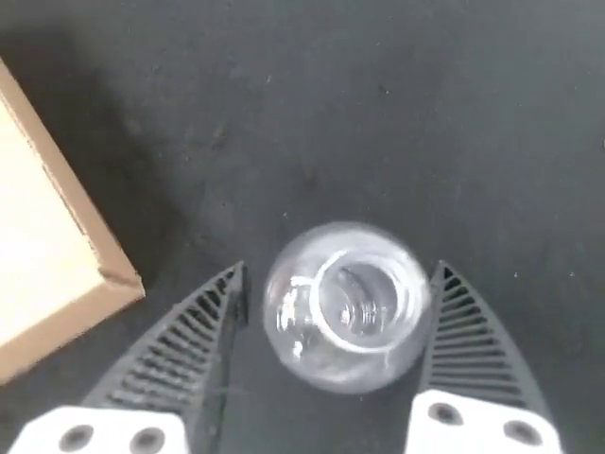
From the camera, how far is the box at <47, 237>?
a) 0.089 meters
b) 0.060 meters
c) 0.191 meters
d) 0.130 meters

d)

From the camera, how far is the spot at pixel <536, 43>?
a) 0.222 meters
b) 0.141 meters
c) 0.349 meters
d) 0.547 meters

a)

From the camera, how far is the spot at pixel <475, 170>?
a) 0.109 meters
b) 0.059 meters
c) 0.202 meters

c)

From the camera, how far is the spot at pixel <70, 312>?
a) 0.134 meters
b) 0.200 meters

a)

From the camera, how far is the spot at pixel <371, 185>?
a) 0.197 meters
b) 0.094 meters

a)

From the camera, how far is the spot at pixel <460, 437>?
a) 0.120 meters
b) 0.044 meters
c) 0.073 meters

c)

